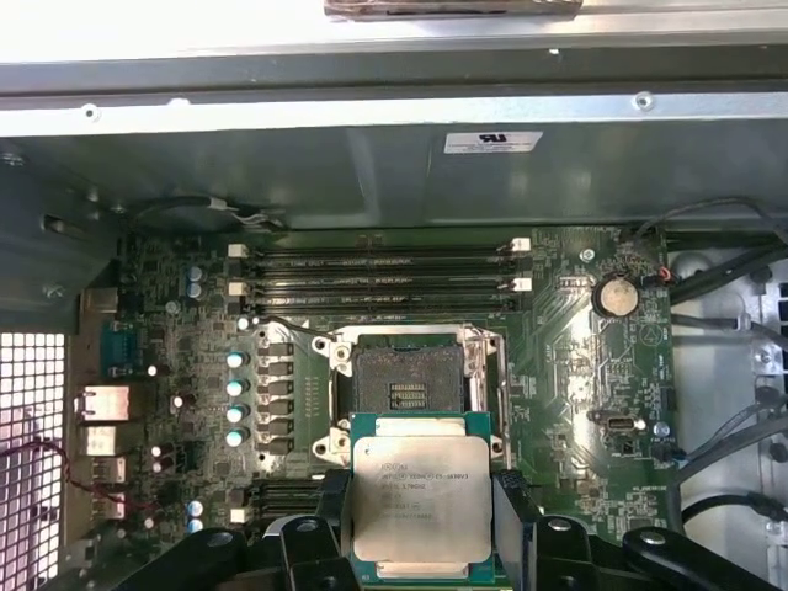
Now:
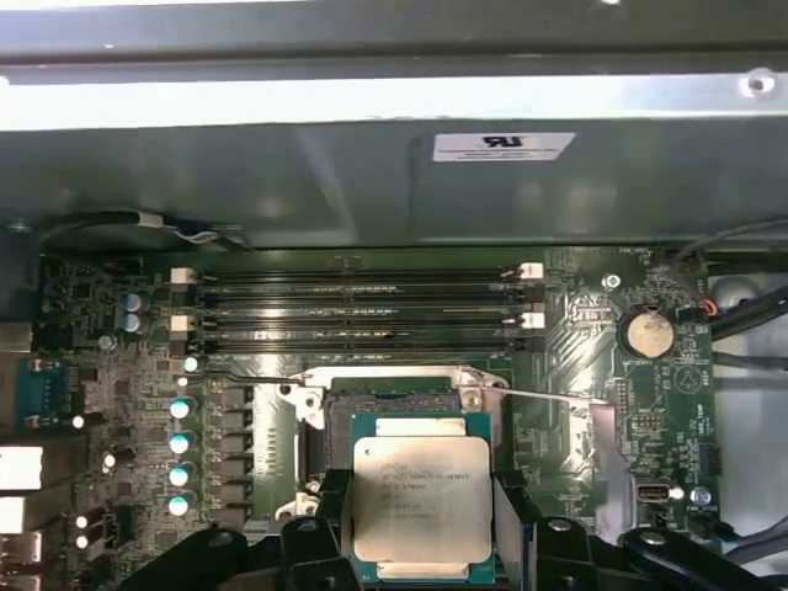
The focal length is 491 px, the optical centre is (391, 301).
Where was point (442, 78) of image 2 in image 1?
[453, 98]
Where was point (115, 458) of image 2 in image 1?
[182, 400]
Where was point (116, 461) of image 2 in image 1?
[183, 402]
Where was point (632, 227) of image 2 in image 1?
[601, 208]
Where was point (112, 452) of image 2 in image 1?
[178, 396]
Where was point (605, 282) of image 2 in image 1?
[582, 255]
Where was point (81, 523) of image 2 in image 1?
[156, 452]
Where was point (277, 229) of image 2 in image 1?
[315, 212]
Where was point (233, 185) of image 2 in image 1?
[293, 172]
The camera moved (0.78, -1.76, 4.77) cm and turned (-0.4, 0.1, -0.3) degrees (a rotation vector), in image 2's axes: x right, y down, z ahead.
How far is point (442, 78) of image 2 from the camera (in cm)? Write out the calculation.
Same point in image 1: (453, 98)
Lens distortion: small
Corrected for the turn = (453, 98) rotated by (0.4, -0.1, 0.3) degrees = (453, 94)
Parallax in y = 94 − 78 = 16 px
Pixels from centre = 94 − 301 = -207 px
Depth = (focal length × move down − pixels from centre × move ahead) / parallax = (491 × (-1.76) − (-207) × 4.77) / 16 = (-864.16 − (-987.39)) / 16 = 123.23 / 16 = 7.7 cm
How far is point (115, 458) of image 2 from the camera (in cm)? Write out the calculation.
Same point in image 1: (182, 400)
Lens distortion: small
Corrected for the turn = (182, 400) rotated by (0.4, -0.1, 0.3) degrees = (181, 395)
Parallax in x = 181 − 115 = 66 px
Pixels from centre = 181 − 391 = -210 px
Depth = (focal length × move right − pixels from centre × move ahead) / parallax = (491 × 0.78 − (-210) × 4.77) / 66 = (382.98 − (-1001.7)) / 66 = 1384.68 / 66 = 21.0 cm
